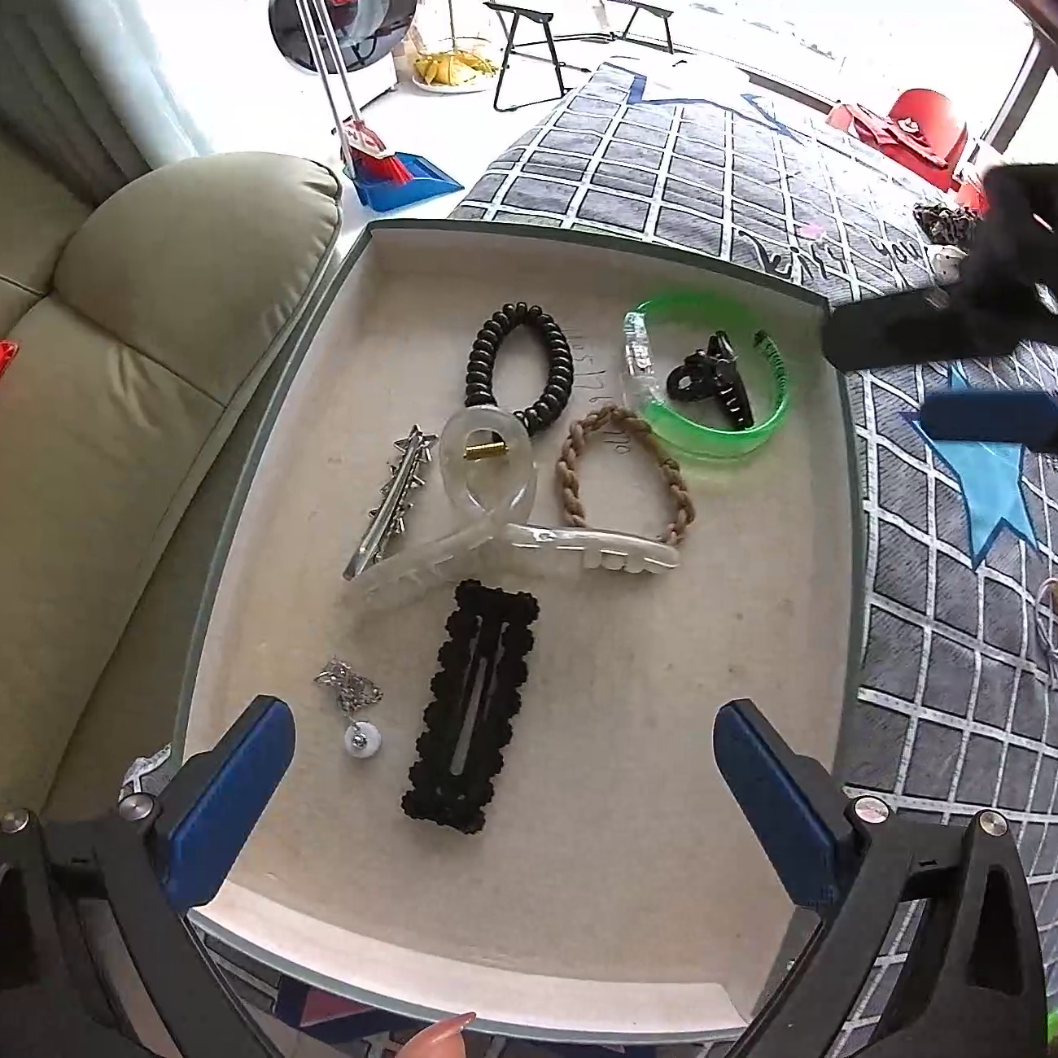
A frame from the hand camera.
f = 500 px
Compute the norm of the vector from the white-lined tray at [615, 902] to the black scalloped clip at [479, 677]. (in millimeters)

About 96 mm.

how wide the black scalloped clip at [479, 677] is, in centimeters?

About 2.7 cm.

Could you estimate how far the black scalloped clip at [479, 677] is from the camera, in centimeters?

About 15.9 cm.

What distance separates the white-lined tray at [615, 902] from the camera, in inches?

About 5.6 in.

